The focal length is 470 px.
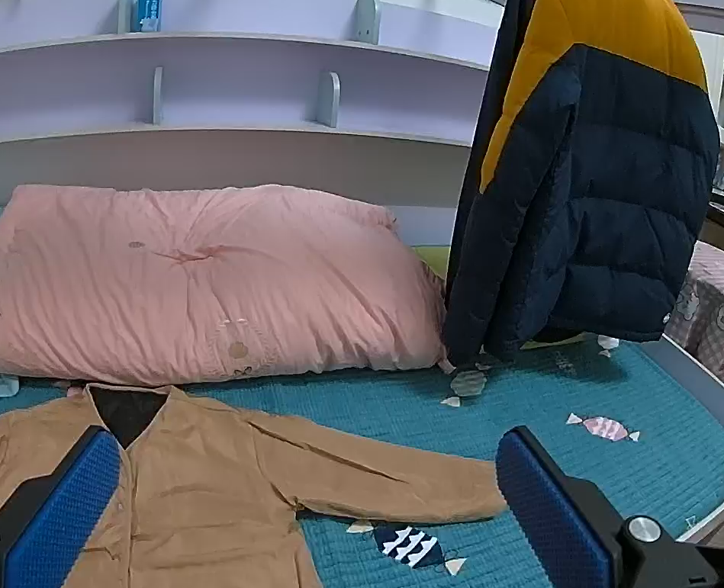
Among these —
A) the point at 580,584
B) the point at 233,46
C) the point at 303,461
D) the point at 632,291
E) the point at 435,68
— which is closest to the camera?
the point at 580,584

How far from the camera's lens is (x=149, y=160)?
44.05 inches

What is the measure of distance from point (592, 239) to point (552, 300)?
0.439 feet

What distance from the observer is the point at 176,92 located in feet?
3.508

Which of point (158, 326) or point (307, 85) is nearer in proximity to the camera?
point (158, 326)

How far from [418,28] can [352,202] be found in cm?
59.1

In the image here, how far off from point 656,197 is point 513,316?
38.0 centimetres

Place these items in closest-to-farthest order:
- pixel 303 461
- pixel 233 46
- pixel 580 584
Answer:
pixel 580 584 → pixel 303 461 → pixel 233 46

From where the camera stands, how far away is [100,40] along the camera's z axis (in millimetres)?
850

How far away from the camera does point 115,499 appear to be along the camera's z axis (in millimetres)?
525

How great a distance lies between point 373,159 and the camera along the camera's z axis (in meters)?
1.322

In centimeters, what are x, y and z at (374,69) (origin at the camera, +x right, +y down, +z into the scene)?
(4.7, -62.6, 121.2)

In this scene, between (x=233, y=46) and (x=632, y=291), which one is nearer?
(x=632, y=291)

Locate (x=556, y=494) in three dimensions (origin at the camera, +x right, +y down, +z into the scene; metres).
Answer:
(0.043, 0.042, 0.088)

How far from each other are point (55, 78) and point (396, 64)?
0.929 metres

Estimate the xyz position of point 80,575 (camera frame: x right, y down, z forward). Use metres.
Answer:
(-0.320, 0.335, 0.408)

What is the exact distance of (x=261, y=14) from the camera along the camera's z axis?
106.2cm

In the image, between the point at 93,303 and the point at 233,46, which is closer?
the point at 93,303

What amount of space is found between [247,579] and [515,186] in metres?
0.620

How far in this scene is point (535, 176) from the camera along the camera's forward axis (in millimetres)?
622

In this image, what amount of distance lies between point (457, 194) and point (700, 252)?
80.5 cm

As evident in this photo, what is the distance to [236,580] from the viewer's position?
18.17 inches

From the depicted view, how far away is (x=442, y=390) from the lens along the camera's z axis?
88.9cm
